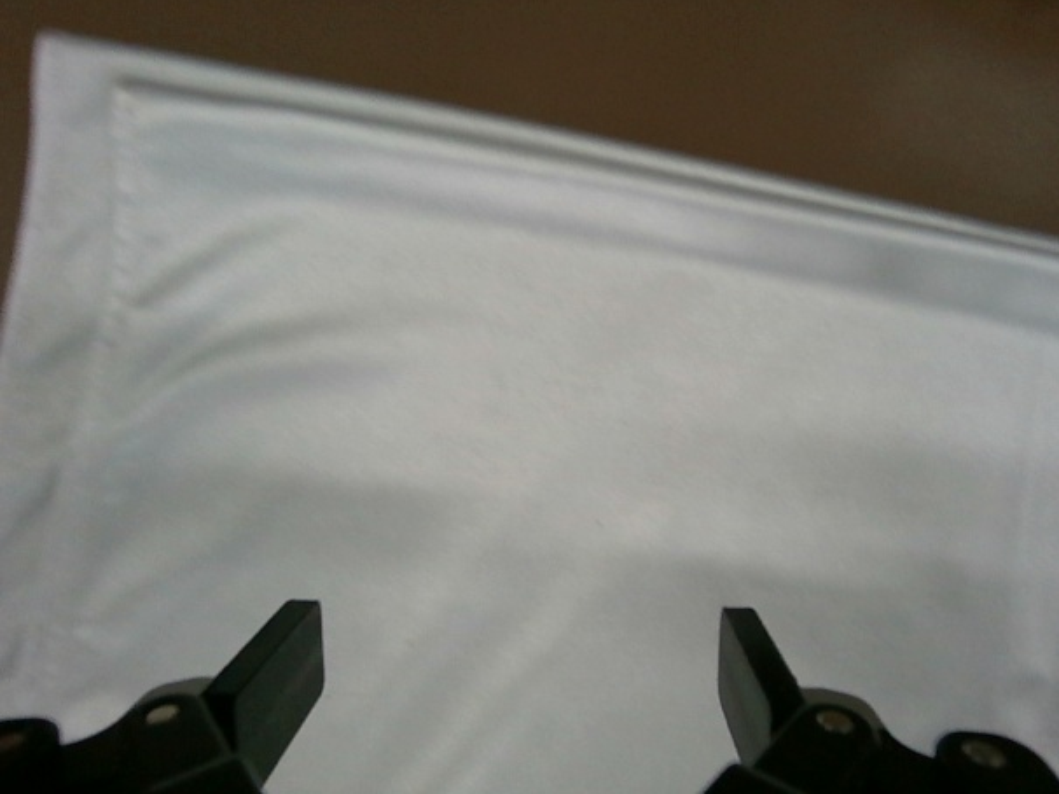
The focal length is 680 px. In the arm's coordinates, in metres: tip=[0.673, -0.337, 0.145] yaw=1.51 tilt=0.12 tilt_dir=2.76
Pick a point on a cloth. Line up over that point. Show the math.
Cloth: at (530, 396)
Where the gripper would land: (531, 524)
Offset right in the image ~ 0.000 m
Offset up in the image ~ 0.059 m
Image right, in the arm's axes = (cos(yaw), sin(yaw)) = (cos(1.51), sin(1.51)) = (0.061, 0.998)
Image up, in the arm's axes = (-sin(yaw), cos(yaw)) = (-0.998, 0.061)
Move = offset right * image right + offset up * image up = 0.000 * (0.061, 0.998) + 0.059 * (-0.998, 0.061) = (-0.059, 0.004) m
New position = tip + move = (0.673, -0.337) + (-0.059, 0.004) = (0.614, -0.333) m
Length of the move = sqrt((-0.059)**2 + 0.004**2) = 0.059 m
Lined up to begin with (within 0.02 m)? 0.059 >= 0.02, so no
